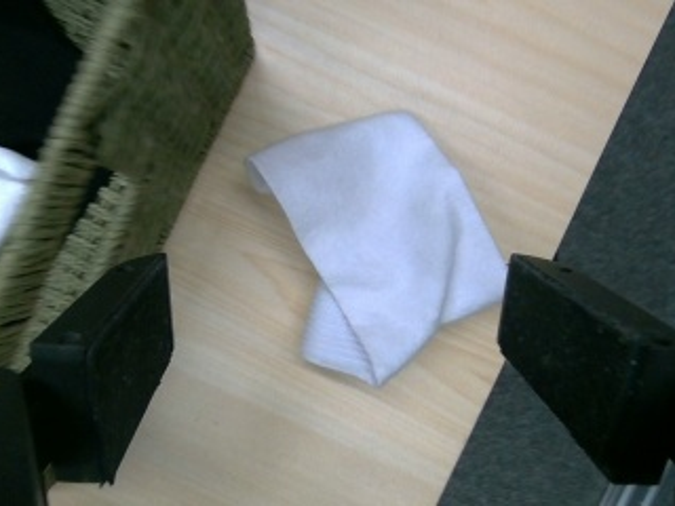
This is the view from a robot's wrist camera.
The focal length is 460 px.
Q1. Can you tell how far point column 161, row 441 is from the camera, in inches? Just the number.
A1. 9.1

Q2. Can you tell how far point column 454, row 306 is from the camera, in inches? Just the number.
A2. 8.8

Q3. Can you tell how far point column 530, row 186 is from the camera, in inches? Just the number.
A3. 9.5

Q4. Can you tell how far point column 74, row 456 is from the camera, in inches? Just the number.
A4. 2.5

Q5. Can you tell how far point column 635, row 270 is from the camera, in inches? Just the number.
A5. 36.0

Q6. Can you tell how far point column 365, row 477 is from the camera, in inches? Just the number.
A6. 9.4

